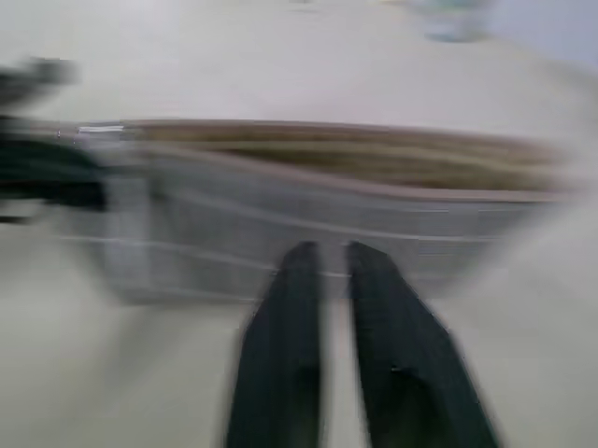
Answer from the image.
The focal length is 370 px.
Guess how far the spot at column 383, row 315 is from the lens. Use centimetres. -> 6.8
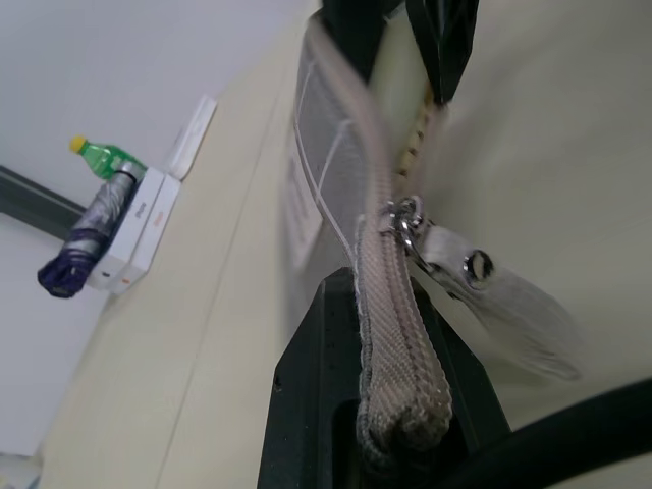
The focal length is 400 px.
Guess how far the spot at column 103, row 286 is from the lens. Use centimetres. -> 54.0
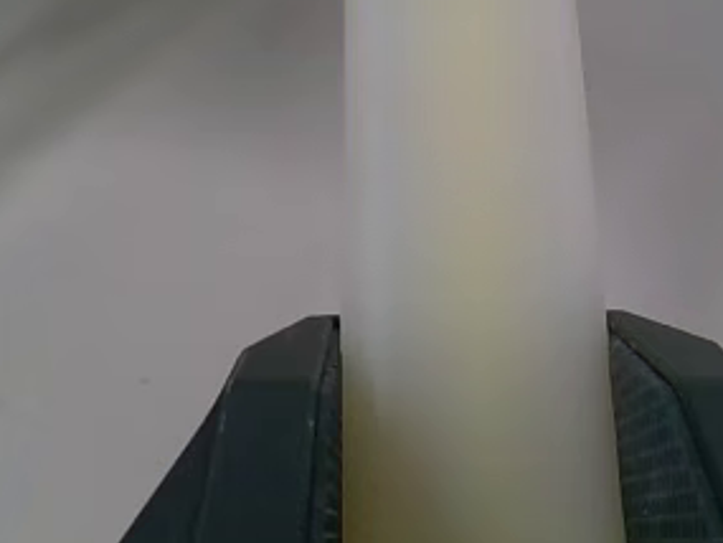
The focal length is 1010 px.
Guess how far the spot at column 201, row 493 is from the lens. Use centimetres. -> 6.8
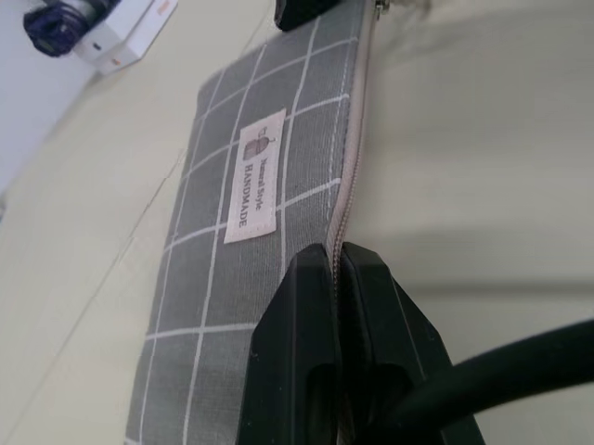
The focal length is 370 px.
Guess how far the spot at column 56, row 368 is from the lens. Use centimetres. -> 21.1
